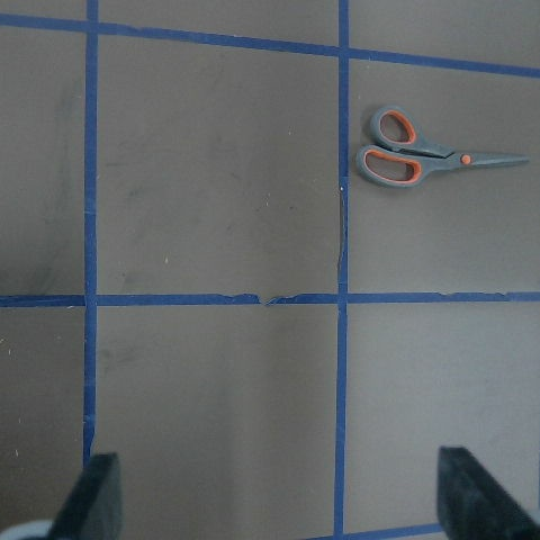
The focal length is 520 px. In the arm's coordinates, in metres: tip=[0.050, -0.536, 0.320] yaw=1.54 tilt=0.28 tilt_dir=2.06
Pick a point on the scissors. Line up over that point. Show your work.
Scissors: pixel (422, 156)
Going straight down, the gripper lands at: (168, 347)
Gap right in the image: about 0.255 m
Gap up in the image: about 0.180 m
Image right, in the arm's axes = (cos(yaw), sin(yaw)) = (cos(1.54), sin(1.54)) = (0.031, 1.000)
Image up, in the arm's axes = (-sin(yaw), cos(yaw)) = (-1.000, 0.031)
Move = gap right * image right + gap up * image up = 0.255 * (0.031, 1.000) + 0.180 * (-1.000, 0.031) = (-0.172, 0.261) m
New position = tip + move = (0.050, -0.536) + (-0.172, 0.261) = (-0.122, -0.275) m
Length of the move = sqrt((-0.172)^2 + 0.261^2) = 0.313 m
Already lined up (within 0.02 m)? 0.313 >= 0.02, so no
